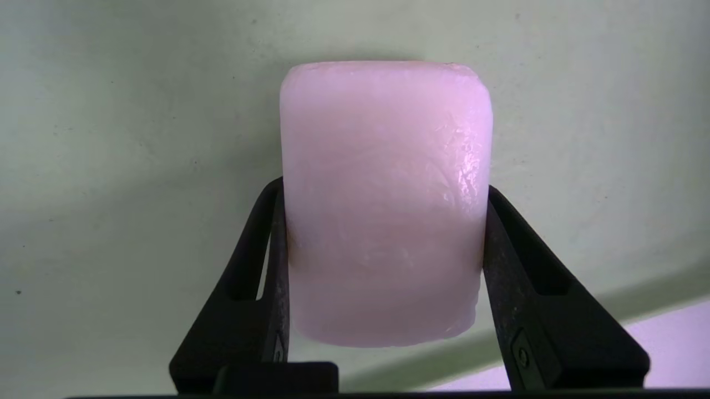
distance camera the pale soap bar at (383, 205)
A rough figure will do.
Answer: 4 in
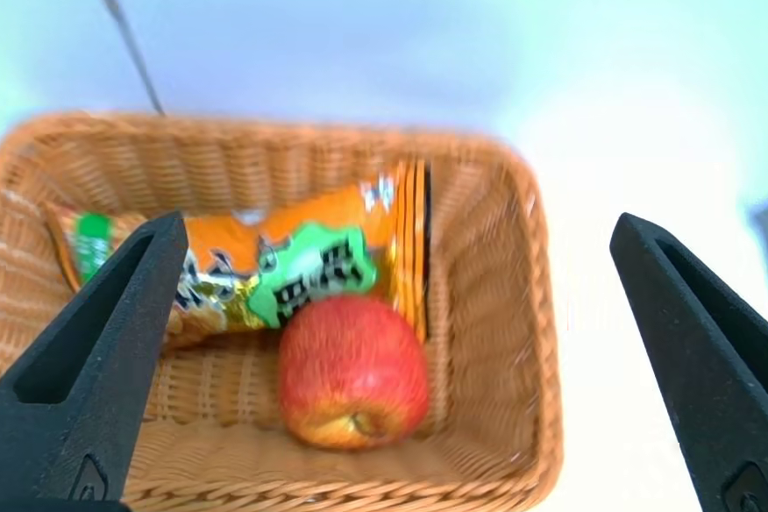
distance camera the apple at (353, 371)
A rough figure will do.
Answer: 11 in
